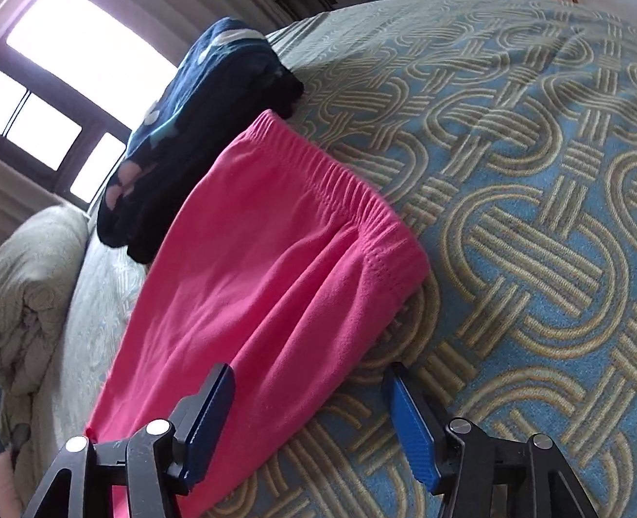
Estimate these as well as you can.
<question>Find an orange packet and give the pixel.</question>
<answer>Not in frame</answer>
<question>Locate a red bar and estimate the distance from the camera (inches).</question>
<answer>Not in frame</answer>
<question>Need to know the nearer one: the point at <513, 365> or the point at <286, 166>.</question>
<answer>The point at <513, 365></answer>
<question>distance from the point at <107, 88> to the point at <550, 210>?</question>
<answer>Approx. 91.6 inches</answer>
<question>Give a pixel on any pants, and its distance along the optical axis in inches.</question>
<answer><258, 265>, 6.4 inches</answer>
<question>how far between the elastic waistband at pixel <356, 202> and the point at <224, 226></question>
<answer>Approx. 3.6 inches</answer>
